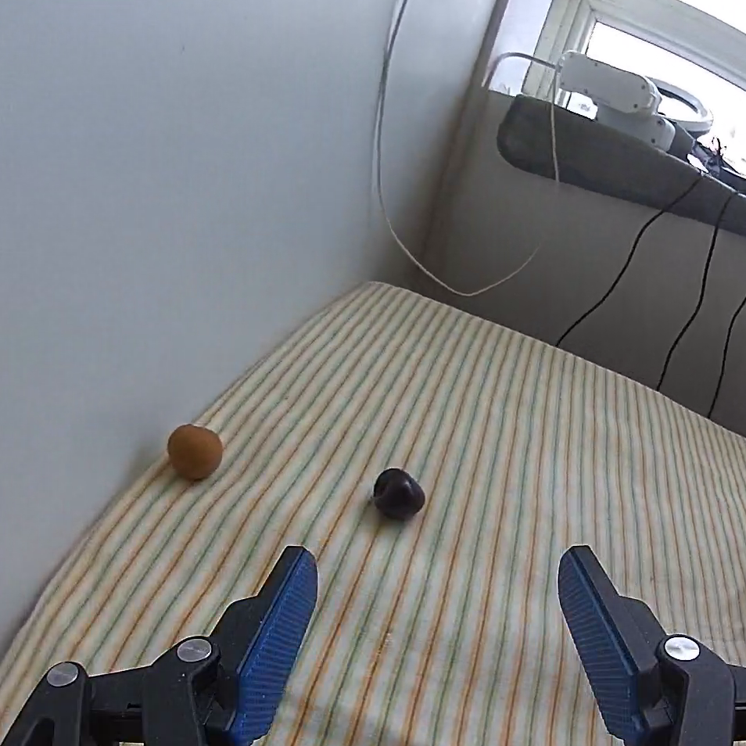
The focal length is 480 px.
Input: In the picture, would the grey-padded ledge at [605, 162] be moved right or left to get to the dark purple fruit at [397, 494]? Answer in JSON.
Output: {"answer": "left"}
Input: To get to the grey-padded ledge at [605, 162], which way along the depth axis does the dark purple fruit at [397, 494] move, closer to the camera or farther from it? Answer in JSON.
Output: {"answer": "farther"}
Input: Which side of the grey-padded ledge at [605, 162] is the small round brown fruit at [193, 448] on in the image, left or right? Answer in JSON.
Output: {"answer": "left"}
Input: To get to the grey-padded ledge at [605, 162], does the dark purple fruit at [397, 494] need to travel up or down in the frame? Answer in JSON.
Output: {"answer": "up"}
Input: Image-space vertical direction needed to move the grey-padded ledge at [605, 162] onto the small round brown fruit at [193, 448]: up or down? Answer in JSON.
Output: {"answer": "down"}
